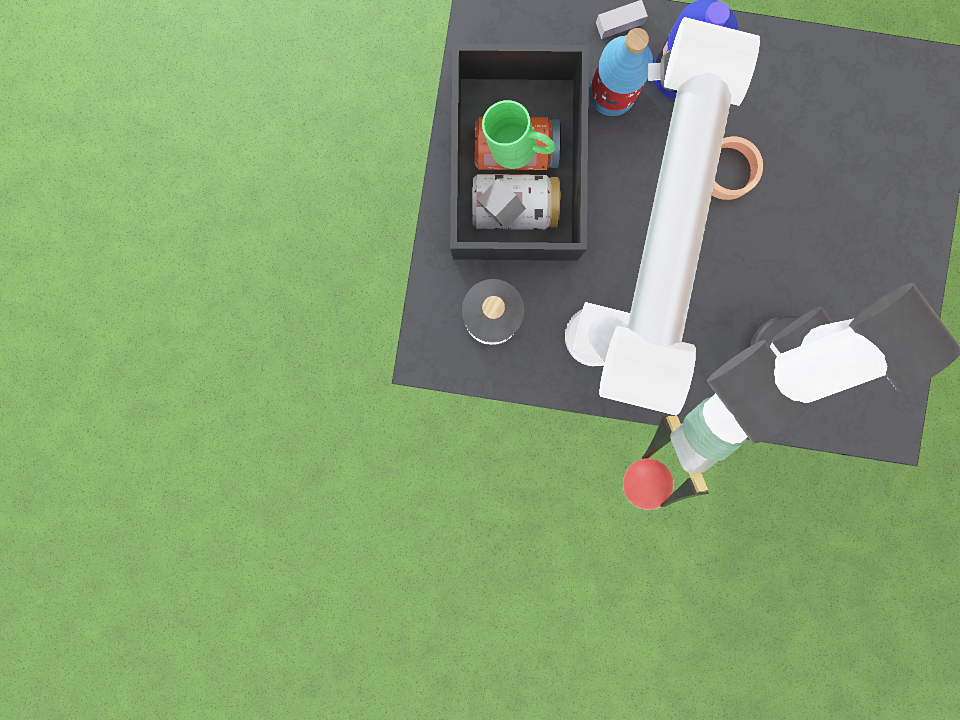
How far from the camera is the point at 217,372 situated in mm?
2550

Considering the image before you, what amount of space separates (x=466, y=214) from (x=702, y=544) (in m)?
1.07

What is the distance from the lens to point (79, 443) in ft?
8.36

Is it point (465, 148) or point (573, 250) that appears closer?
point (573, 250)

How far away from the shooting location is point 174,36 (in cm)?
255.7

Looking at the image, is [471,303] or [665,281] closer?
[665,281]

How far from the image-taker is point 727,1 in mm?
2553

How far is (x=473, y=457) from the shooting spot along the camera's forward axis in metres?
2.55

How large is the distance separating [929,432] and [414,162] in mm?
1282

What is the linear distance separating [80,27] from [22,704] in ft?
4.92

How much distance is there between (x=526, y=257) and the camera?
71.47 inches

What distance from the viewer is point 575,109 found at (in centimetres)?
180.9

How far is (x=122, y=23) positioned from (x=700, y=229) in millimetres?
1829

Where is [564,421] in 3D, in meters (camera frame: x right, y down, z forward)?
(0.186, 0.136, 2.546)

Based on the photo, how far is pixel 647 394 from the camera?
1.14 meters

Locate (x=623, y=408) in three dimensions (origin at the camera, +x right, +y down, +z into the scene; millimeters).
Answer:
(231, 78, 1857)

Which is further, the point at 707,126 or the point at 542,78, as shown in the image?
the point at 542,78
